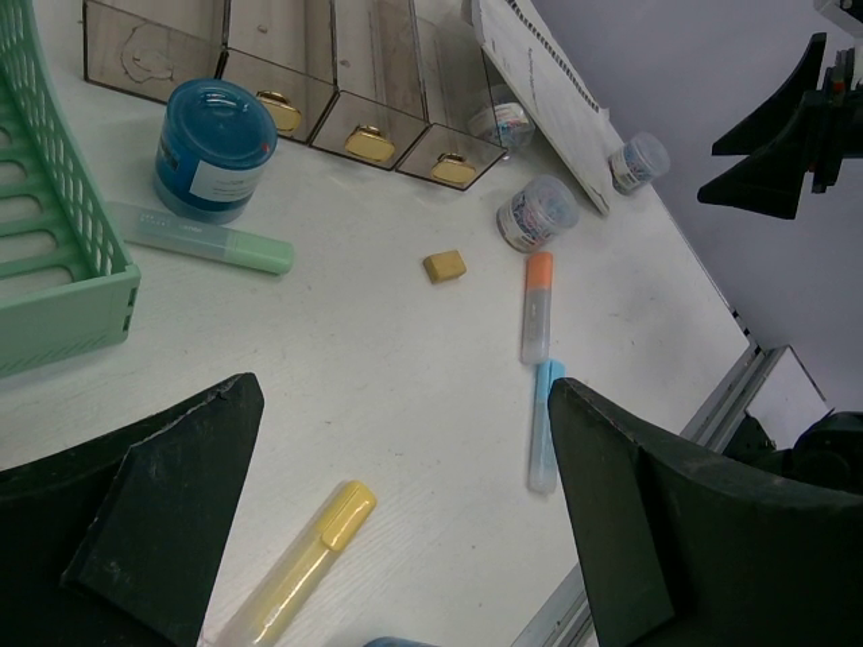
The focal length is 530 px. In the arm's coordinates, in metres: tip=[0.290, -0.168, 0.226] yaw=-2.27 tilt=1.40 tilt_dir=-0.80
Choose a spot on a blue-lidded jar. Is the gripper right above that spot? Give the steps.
Blue-lidded jar: pixel (217, 144)
Spot straight below the gripper: (229, 500)
Error right in the image ≈ -0.057 m
Error up in the image ≈ 0.184 m
Image right, in the arm's axes = (cos(yaw), sin(yaw)) = (cos(-2.27), sin(-2.27)) = (-0.644, -0.765)
Image up, in the arm's axes = (-sin(yaw), cos(yaw)) = (0.765, -0.644)
Move = error right × image right + error up × image up = -0.057 × (-0.644, -0.765) + 0.184 × (0.765, -0.644) = (0.177, -0.075) m
Target = tip + move = (0.290, -0.168) + (0.177, -0.075) = (0.467, -0.243) m
Length of the move = √(0.177² + (-0.075)²) = 0.192 m
Lined up (within 0.02 m)? 0.192 ≥ 0.02, so no
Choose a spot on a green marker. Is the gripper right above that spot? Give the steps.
Green marker: pixel (149, 228)
Spot straight below the gripper: (229, 500)
Error right in the image ≈ -0.081 m
Error up in the image ≈ 0.153 m
Image right, in the arm's axes = (cos(yaw), sin(yaw)) = (cos(-2.27), sin(-2.27)) = (-0.644, -0.765)
Image up, in the arm's axes = (-sin(yaw), cos(yaw)) = (0.765, -0.644)
Move = error right × image right + error up × image up = -0.081 × (-0.644, -0.765) + 0.153 × (0.765, -0.644) = (0.169, -0.037) m
Target = tip + move = (0.290, -0.168) + (0.169, -0.037) = (0.459, -0.205) m
Length of the move = √(0.169² + (-0.037)²) = 0.173 m
Lined up (within 0.02 m)? 0.173 ≥ 0.02, so no
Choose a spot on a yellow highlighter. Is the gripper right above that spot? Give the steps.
Yellow highlighter: pixel (279, 596)
Spot straight below the gripper: (229, 500)
Error right in the image ≈ 0.033 m
Error up in the image ≈ -0.050 m
Image right, in the arm's axes = (cos(yaw), sin(yaw)) = (cos(-2.27), sin(-2.27)) = (-0.644, -0.765)
Image up, in the arm's axes = (-sin(yaw), cos(yaw)) = (0.765, -0.644)
Move = error right × image right + error up × image up = 0.033 × (-0.644, -0.765) + (-0.050) × (0.765, -0.644) = (-0.060, 0.007) m
Target = tip + move = (0.290, -0.168) + (-0.060, 0.007) = (0.230, -0.161) m
Length of the move = √((-0.060)² + 0.007²) = 0.060 m
Lined up (within 0.02 m)? 0.060 ≥ 0.02, so no
